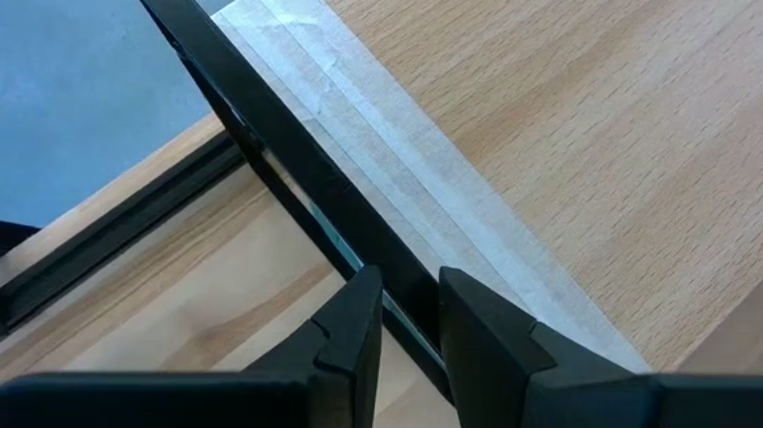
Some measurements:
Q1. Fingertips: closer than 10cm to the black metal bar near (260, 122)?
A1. Yes.

